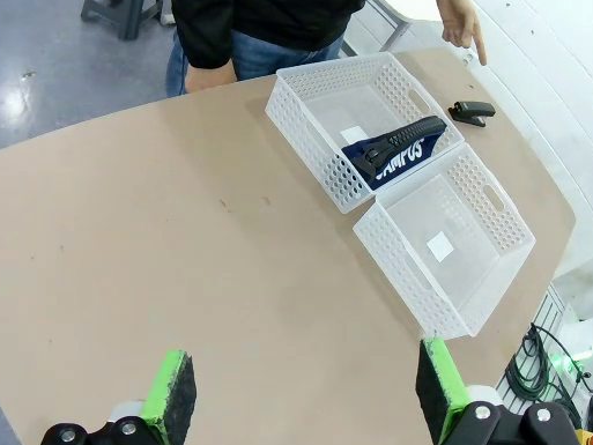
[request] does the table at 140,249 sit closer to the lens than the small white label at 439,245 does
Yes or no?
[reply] Yes.
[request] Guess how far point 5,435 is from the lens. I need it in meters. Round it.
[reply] Close to 0.86 meters.
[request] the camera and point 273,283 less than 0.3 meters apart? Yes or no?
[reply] No.
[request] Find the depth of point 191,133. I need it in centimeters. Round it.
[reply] 51 centimeters, roughly.
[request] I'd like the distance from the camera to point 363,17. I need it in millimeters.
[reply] Estimated at 2268 millimeters.
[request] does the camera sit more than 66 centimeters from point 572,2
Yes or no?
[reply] Yes.
